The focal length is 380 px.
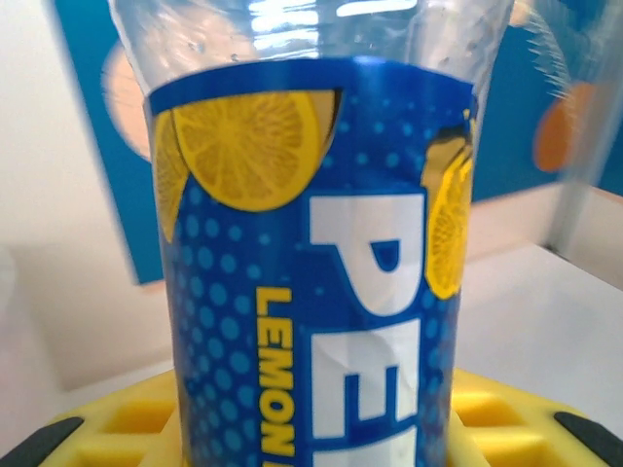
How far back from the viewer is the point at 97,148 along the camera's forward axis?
409mm

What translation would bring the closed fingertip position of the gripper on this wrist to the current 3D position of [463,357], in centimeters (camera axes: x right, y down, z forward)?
(21.4, 14.3, 44.8)

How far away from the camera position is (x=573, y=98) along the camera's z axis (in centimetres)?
67.0

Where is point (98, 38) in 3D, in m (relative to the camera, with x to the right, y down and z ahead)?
(-0.207, -0.189, 0.367)

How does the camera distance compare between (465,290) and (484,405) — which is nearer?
(484,405)

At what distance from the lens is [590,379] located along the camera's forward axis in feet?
1.646

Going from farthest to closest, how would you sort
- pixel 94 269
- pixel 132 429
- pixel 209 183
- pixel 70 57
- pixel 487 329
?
pixel 487 329, pixel 94 269, pixel 70 57, pixel 132 429, pixel 209 183

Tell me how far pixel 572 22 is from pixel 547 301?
44.7cm

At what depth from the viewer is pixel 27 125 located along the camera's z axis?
37.5 cm

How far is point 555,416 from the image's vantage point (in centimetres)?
6.3

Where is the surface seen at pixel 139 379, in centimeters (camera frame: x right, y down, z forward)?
(-23.7, 20.3, 52.3)

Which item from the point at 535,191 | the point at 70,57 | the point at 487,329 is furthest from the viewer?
the point at 535,191

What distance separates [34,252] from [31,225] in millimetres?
34

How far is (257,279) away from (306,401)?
1.7 centimetres

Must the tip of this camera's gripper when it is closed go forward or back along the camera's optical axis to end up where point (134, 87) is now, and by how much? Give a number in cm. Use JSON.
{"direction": "forward", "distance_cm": 30.4}

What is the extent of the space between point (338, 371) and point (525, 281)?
0.749m

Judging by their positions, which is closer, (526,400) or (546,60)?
(526,400)

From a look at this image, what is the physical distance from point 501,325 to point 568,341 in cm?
9.2

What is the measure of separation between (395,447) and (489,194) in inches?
28.20

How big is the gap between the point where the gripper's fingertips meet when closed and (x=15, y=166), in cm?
43.5

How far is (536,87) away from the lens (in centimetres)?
62.1

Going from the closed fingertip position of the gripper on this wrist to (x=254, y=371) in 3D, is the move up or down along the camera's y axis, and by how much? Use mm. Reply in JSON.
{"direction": "up", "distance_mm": 17}

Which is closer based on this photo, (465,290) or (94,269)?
(94,269)

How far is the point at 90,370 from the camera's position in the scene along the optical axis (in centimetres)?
52.1

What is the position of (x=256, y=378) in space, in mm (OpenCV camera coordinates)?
(-7, 19, 50)

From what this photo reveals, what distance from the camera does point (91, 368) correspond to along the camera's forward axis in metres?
0.520

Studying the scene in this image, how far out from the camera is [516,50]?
571mm
